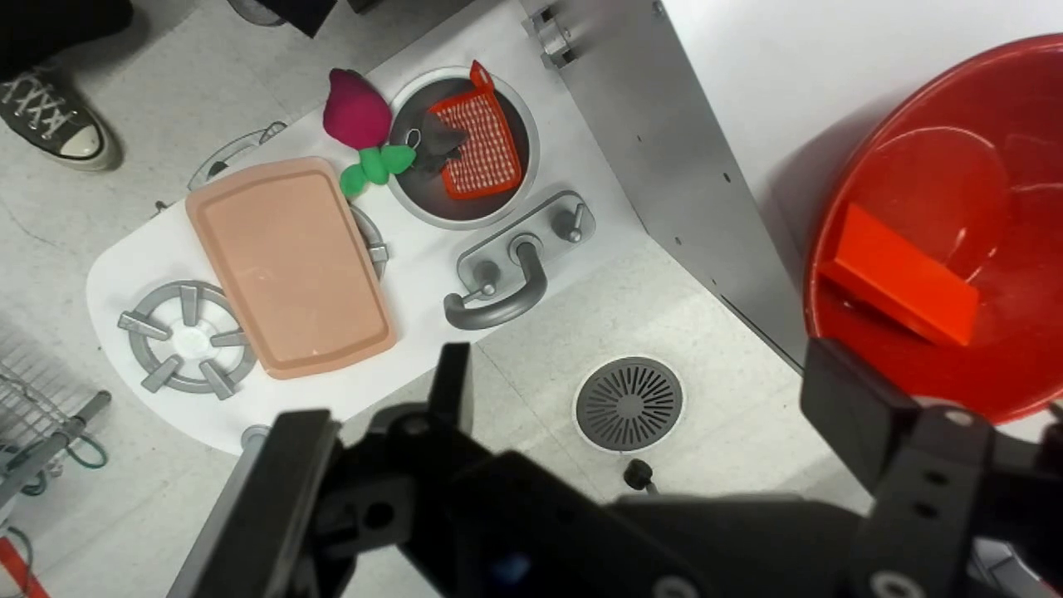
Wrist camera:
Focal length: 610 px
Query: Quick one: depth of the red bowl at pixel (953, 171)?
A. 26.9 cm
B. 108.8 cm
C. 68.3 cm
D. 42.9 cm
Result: A.
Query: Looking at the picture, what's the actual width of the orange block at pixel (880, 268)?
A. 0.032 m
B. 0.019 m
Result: A.
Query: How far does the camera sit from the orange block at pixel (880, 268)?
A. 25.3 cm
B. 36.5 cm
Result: A.
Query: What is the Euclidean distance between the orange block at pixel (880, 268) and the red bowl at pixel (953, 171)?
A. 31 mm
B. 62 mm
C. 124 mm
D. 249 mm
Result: B.
